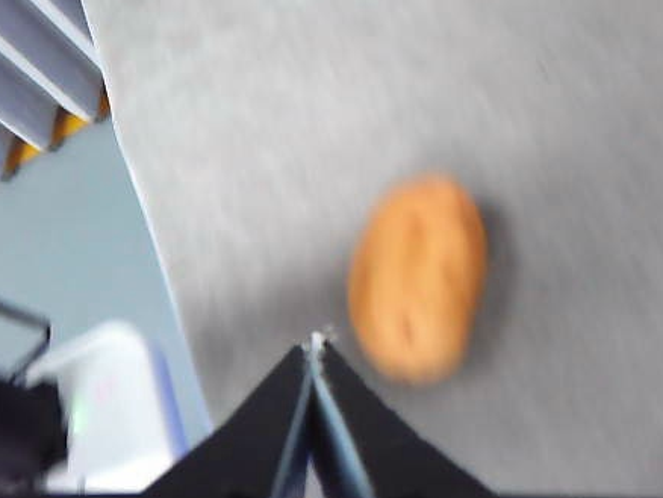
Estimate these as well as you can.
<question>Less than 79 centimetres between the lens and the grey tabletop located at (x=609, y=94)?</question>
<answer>Yep</answer>
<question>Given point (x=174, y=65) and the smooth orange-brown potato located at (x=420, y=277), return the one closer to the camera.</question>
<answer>The smooth orange-brown potato located at (x=420, y=277)</answer>
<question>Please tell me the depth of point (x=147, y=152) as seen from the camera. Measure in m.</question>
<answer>0.467 metres</answer>
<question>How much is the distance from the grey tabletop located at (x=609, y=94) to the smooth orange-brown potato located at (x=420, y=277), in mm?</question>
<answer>156 millimetres</answer>
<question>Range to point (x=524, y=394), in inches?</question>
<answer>12.8 inches</answer>
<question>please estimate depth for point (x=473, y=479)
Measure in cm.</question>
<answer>8.5 centimetres</answer>
